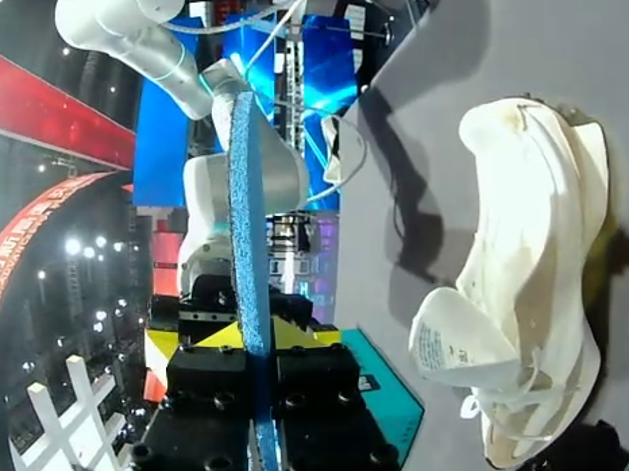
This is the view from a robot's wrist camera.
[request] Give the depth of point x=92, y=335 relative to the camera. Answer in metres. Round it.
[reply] 4.3
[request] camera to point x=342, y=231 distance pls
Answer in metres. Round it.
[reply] 0.9
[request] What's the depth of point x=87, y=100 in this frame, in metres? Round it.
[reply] 3.7
